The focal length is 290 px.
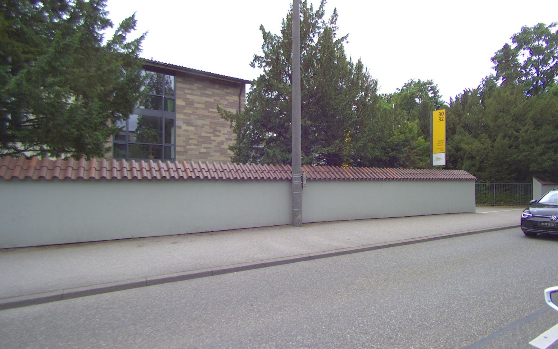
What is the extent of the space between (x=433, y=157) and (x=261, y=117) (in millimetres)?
8805

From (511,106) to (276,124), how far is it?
18611 mm

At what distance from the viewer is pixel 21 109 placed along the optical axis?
7.28 metres

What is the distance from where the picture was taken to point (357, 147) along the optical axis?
11587mm

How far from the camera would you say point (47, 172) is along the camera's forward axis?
20.6 feet

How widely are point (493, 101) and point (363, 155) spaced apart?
14663 millimetres

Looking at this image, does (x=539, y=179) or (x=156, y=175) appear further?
(x=539, y=179)

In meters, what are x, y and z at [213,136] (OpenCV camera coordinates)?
(-4.73, -2.69, 20.06)

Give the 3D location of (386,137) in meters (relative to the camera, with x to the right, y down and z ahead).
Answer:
(5.06, -1.82, 13.78)

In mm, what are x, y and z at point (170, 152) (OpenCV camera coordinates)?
(-7412, -1546, 19108)

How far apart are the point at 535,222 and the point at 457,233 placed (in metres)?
2.33

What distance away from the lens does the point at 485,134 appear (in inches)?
911

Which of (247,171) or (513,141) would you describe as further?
(513,141)

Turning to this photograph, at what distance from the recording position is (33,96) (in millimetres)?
6947

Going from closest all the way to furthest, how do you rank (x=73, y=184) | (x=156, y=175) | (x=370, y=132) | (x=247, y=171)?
(x=73, y=184) → (x=156, y=175) → (x=247, y=171) → (x=370, y=132)

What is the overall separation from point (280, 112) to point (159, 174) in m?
6.46

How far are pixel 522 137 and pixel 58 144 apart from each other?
81.6 ft

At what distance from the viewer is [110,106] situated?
962cm

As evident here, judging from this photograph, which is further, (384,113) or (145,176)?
(384,113)

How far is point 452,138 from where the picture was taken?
953 inches

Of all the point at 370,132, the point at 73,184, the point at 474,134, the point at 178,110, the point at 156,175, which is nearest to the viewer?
the point at 73,184

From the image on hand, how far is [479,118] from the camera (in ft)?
69.7

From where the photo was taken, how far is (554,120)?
63.9 feet
